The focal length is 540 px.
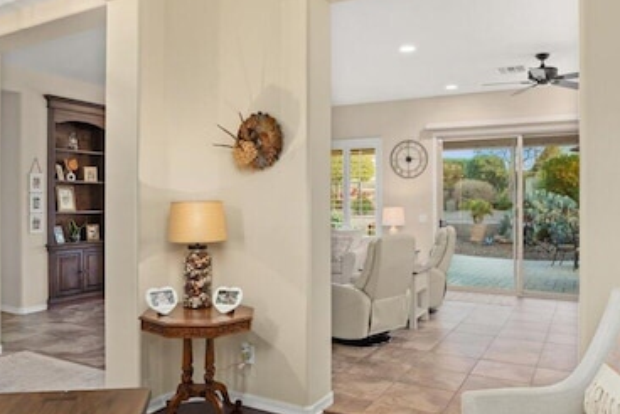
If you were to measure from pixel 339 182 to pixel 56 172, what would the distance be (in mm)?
4448

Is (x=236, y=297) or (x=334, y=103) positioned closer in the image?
(x=236, y=297)

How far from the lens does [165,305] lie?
3.10m

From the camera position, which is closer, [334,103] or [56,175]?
[56,175]

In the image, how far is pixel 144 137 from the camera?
326 cm

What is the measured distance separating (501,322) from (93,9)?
197 inches

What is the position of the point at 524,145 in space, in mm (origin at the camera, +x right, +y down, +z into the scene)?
(3048, -873, 7846)

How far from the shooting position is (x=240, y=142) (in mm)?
3342

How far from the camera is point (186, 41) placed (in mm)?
3494

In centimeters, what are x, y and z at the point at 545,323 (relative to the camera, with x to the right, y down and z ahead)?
(250, 125, 589)

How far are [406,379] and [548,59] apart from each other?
4247mm

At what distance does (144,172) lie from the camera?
326cm

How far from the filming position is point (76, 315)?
6.17 m

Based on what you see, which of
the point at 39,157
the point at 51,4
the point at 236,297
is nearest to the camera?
the point at 236,297

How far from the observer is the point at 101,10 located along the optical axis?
11.8 ft

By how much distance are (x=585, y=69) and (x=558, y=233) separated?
559 centimetres

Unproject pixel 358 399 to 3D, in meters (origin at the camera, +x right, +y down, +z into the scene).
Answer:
(0.31, 1.28, 3.58)

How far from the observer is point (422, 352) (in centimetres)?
475

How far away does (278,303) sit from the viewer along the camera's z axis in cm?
333

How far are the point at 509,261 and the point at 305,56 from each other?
5720 millimetres

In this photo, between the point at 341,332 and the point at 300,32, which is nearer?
the point at 300,32

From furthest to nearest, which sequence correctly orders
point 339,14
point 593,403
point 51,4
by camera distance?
point 339,14
point 51,4
point 593,403

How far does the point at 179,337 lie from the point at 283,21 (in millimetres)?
1970
